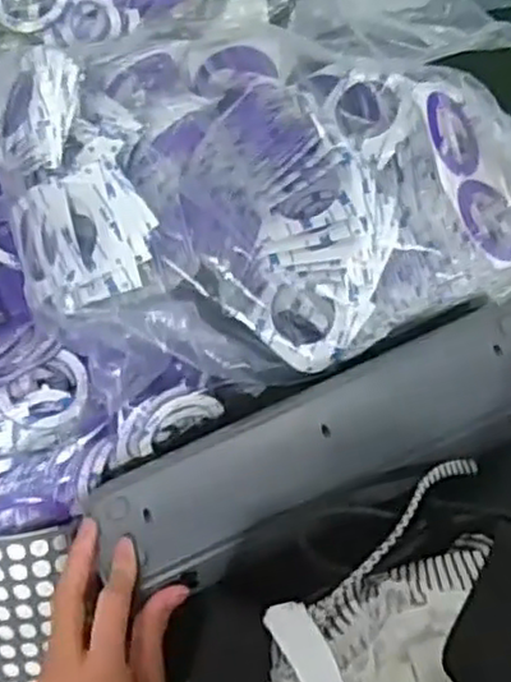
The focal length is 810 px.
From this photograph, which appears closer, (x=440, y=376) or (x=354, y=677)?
(x=354, y=677)

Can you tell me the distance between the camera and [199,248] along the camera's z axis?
525 millimetres

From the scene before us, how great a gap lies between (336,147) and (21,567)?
0.328 metres

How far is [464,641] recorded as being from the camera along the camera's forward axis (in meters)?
0.301

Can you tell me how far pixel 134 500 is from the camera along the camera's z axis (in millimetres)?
497

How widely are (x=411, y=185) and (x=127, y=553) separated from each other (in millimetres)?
293

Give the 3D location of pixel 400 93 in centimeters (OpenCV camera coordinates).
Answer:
(9.7, -16.5, 53.1)

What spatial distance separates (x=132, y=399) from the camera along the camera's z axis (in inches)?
20.37

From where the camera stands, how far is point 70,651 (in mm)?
447

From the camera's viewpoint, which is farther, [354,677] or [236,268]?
[236,268]

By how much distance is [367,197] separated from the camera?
507 millimetres

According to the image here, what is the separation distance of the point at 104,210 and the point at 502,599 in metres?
0.302

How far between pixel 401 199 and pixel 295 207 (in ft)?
0.234

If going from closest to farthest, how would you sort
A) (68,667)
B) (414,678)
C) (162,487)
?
(414,678)
(68,667)
(162,487)

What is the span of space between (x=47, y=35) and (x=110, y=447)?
1.069 ft

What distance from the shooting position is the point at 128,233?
1.567 feet

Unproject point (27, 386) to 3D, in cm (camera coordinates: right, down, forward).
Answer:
(-15.3, 3.0, 55.4)

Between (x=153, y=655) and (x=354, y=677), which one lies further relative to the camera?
(x=153, y=655)

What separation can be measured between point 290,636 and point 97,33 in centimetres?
48.1

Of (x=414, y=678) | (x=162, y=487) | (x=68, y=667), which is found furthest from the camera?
(x=162, y=487)

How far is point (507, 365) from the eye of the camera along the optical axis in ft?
1.644

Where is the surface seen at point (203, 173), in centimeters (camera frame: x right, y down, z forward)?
(-3.3, -10.8, 51.9)

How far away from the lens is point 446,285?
526mm
